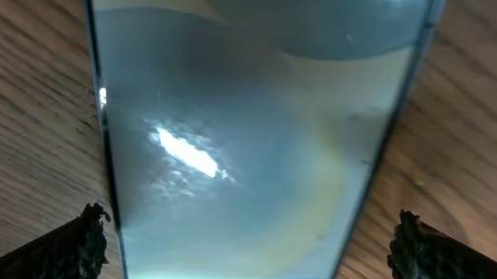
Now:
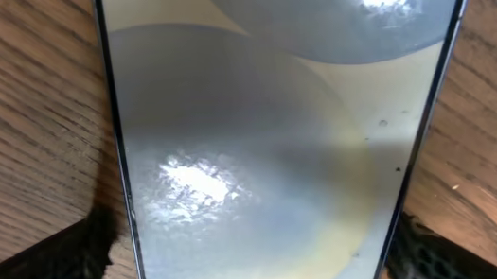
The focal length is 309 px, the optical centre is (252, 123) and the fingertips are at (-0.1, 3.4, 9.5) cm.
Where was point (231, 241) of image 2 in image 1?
[203, 215]
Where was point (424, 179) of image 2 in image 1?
[393, 175]
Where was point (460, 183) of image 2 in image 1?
[426, 180]
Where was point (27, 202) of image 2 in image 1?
[14, 167]
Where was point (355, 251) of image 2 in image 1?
[322, 235]
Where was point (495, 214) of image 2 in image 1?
[457, 211]
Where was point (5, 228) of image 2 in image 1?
out of view
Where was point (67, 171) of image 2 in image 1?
[53, 140]
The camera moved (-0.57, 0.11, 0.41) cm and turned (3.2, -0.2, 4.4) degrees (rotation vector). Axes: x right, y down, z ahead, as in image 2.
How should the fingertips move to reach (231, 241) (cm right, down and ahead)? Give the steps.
Match in image 1: (203, 215)
Lens distortion: small
With the camera's turn undone = (203, 215) rotated by (-3.2, 0.2, -4.4) degrees = (211, 238)
Shift in x = 211 - 231 = -20 px
Pixels from centre = 211 - 252 = -41 px
Depth = (focal length * move right - pixels from centre * move ahead) / shift = (309 * (-0.57) - (-41) * 0.41) / (-20) = (-176.13 - (-16.81)) / (-20) = -159.32 / (-20) = 8.0 cm
Right of the camera = (x - centre x) * depth / focal length = (231 - 252) * 8.0 / 309 = -0.5 cm
Down from the camera = (y - centre y) * depth / focal length = (241 - 123) * 8.0 / 309 = 3.1 cm
From the fingertips = (right, down, depth) - fingertips = (-0.5, 3.1, 8.0) - (-0.1, 3.4, 9.5) = (-0.4, -0.3, -1.5) cm
Between the fingers? yes
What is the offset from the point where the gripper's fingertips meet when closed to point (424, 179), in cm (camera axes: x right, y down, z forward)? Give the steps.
Match in image 1: (393, 175)
Lens distortion: small
With the camera's turn undone = (393, 175) rotated by (-3.2, 0.2, -4.4) degrees = (400, 182)
Shift in x = 400 - 424 = -24 px
Pixels from centre = 400 - 252 = 148 px
Depth = (focal length * move right - pixels from centre * move ahead) / shift = (309 * (-0.57) - 148 * 0.41) / (-24) = (-176.13 - 60.68) / (-24) = -236.81 / (-24) = 9.9 cm
Right of the camera = (x - centre x) * depth / focal length = (424 - 252) * 9.9 / 309 = 5.5 cm
Down from the camera = (y - centre y) * depth / focal length = (179 - 123) * 9.9 / 309 = 1.8 cm
From the fingertips = (right, down, depth) - fingertips = (5.5, 1.8, 9.9) - (-0.1, 3.4, 9.5) = (5.6, -1.6, 0.4) cm
Between the fingers? no
